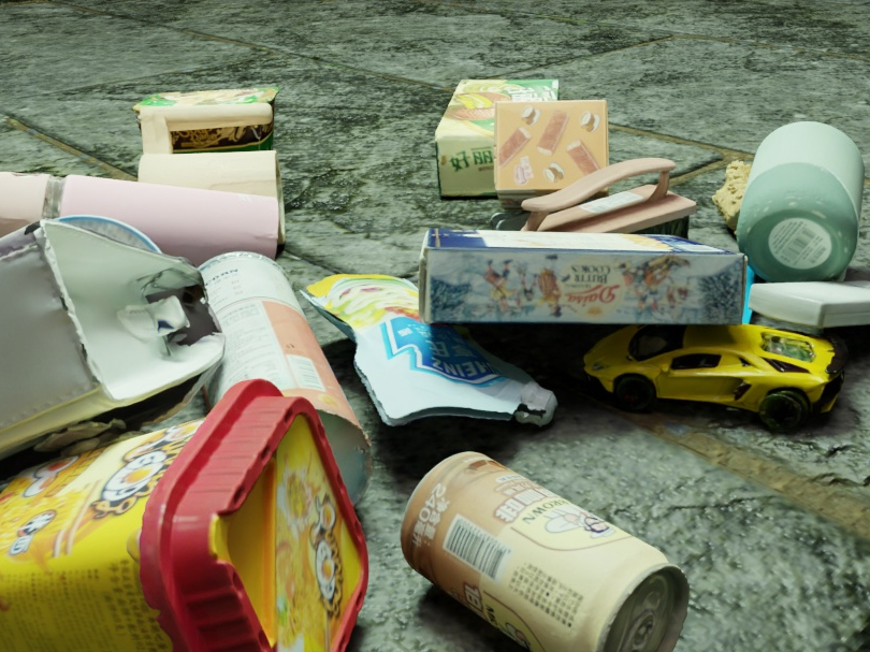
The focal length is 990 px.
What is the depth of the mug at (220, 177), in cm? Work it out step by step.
Opposite edges: (138, 173), (279, 173)
True span parallel to the image plane ~ 11.6 cm
Apparent span = 279 - 138 = 141 px
Depth = focal length * true span / apparent span = 990 * 11.6 / 141 = 81.4 cm
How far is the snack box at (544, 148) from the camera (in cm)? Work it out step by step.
Opposite edges: (493, 154), (608, 154)
True span parallel to the image plane ~ 9.9 cm
Apparent span = 608 - 493 = 115 px
Depth = focal length * true span / apparent span = 990 * 9.9 / 115 = 85.2 cm
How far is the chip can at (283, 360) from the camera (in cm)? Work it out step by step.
Opposite edges: (227, 252), (354, 503)
True span parallel to the image plane ~ 15.6 cm
Apparent span = sqrt((354 - 227)**2 + (503 - 252)**2) = 281 px
Depth = focal length * true span / apparent span = 990 * 15.6 / 281 = 55.0 cm
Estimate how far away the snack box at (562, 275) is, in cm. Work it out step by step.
Opposite edges: (419, 275), (745, 275)
True span parallel to the image plane ~ 20.7 cm
Apparent span = 745 - 419 = 326 px
Depth = focal length * true span / apparent span = 990 * 20.7 / 326 = 62.9 cm
